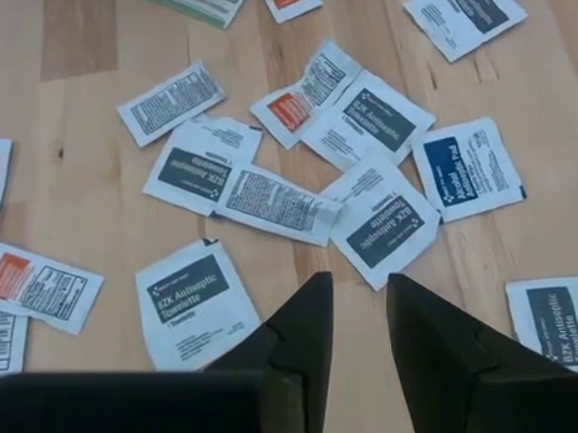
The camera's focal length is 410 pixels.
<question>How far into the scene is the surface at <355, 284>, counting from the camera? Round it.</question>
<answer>0.20 m</answer>
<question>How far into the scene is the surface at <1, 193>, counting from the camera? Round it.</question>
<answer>0.23 m</answer>
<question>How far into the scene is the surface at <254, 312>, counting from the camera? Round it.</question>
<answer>0.20 m</answer>
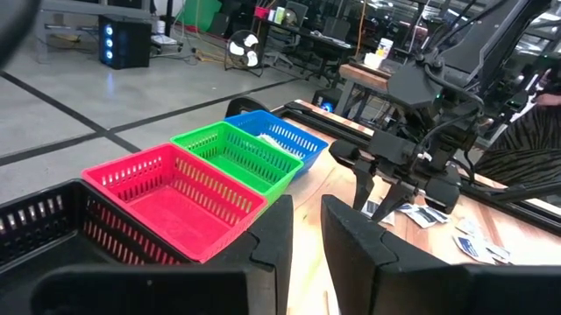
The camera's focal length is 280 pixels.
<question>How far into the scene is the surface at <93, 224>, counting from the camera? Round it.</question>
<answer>0.26 m</answer>
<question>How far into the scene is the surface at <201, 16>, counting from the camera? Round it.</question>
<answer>5.42 m</answer>
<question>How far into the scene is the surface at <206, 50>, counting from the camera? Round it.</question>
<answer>4.82 m</answer>
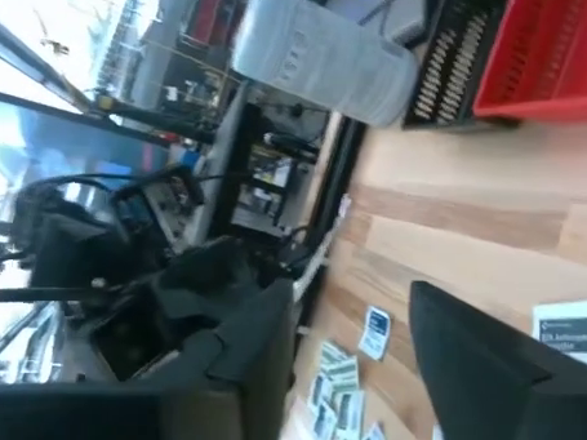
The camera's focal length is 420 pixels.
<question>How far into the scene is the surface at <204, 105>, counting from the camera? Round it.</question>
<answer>4.19 m</answer>
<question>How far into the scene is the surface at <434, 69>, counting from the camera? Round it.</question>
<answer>0.40 m</answer>
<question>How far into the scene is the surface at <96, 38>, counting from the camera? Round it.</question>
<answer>3.80 m</answer>
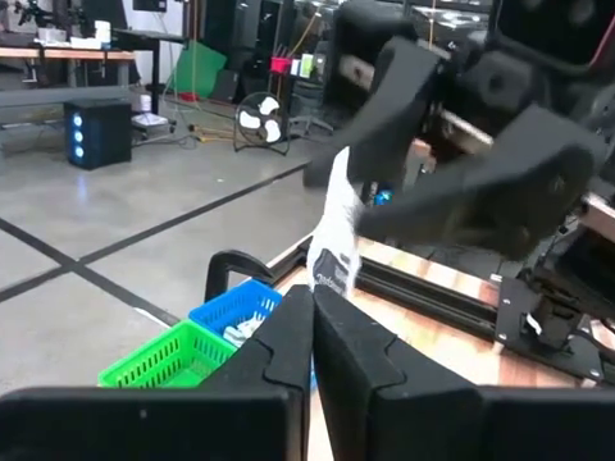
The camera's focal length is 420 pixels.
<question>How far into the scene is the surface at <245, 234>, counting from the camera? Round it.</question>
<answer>2.67 m</answer>
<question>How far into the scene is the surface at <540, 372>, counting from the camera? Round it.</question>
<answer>0.55 m</answer>
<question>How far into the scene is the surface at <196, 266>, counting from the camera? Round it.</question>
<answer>2.23 m</answer>
